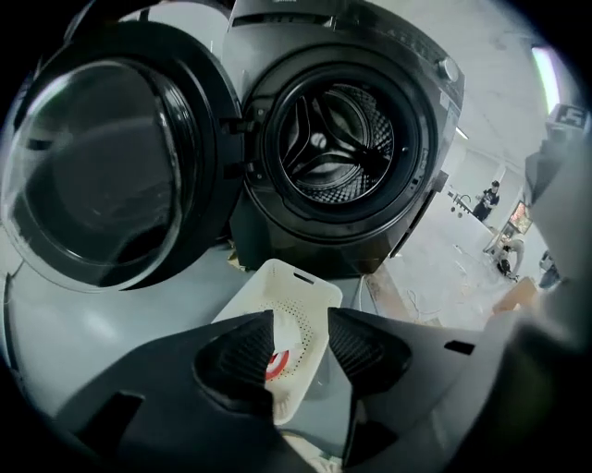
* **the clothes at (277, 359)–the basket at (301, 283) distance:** 22.7 cm
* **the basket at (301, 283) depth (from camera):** 42.3 cm
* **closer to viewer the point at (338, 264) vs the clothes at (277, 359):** the clothes at (277, 359)
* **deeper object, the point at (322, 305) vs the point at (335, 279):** the point at (335, 279)
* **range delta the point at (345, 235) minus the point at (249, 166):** 15.2 cm
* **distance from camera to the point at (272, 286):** 43.3 cm
